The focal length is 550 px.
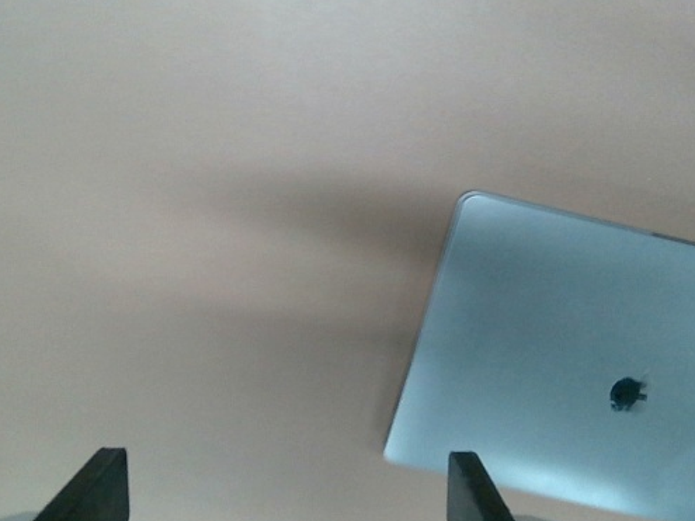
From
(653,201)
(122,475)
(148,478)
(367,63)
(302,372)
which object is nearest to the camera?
(122,475)

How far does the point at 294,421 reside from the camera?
0.406 m

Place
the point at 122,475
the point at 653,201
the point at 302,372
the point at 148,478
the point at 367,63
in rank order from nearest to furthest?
the point at 122,475
the point at 367,63
the point at 653,201
the point at 302,372
the point at 148,478

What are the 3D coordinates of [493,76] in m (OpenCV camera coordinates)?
(0.087, -0.110, 0.328)

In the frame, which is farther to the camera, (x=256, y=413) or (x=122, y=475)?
(x=256, y=413)

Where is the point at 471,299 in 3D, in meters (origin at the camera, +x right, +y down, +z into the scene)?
(0.082, 0.026, 0.367)

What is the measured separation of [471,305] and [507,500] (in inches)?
6.61

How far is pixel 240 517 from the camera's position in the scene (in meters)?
0.434

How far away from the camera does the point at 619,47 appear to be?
32.1 centimetres

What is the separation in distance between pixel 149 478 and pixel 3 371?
5.44 inches

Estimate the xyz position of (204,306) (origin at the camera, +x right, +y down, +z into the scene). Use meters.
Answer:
(-0.101, 0.033, 0.378)

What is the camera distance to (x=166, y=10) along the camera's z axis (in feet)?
1.043

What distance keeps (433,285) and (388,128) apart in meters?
0.108

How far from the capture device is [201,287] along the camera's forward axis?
374 millimetres

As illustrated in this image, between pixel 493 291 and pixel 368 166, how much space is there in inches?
4.62

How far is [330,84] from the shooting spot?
1.085 feet

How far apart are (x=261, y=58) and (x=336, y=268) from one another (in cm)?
14.2

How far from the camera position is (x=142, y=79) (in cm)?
33.0

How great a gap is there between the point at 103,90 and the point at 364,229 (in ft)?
0.614

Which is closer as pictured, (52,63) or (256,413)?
(52,63)

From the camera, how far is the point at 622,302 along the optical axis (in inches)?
14.44

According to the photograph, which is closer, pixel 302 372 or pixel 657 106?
pixel 657 106

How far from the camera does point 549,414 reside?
39.4cm
